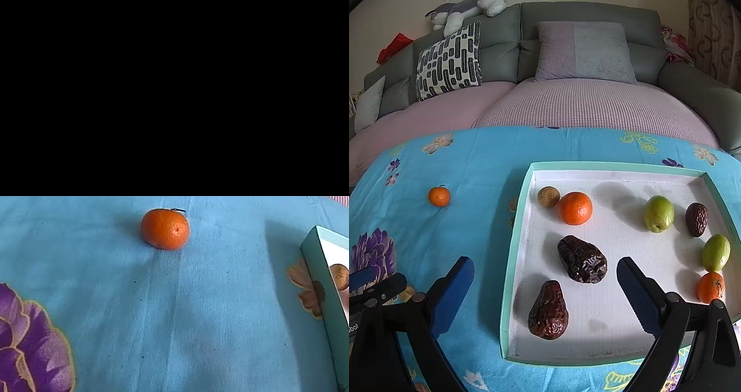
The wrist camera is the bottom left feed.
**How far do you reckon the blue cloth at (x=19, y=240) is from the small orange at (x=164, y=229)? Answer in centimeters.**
10.9 centimeters

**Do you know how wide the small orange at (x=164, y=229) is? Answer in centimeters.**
3.6 centimeters

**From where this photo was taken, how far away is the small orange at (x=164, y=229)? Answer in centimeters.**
18.9 centimeters

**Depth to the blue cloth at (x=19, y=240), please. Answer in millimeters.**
181 millimeters

